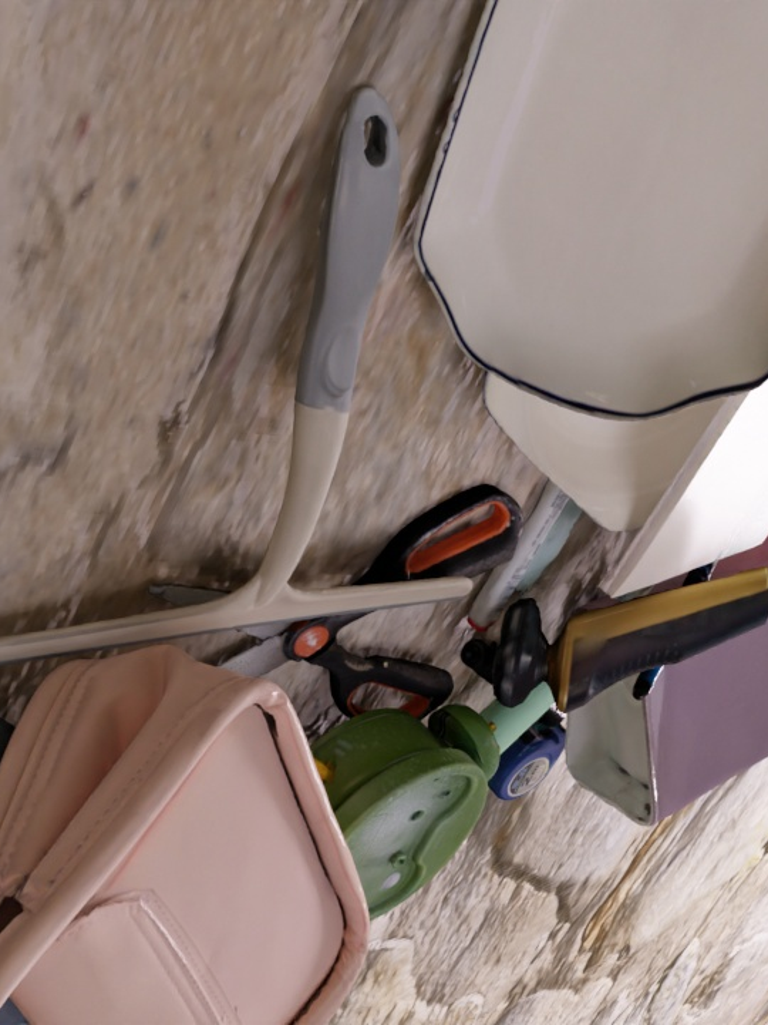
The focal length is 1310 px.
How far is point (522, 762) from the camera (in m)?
0.85
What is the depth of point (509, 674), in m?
0.79
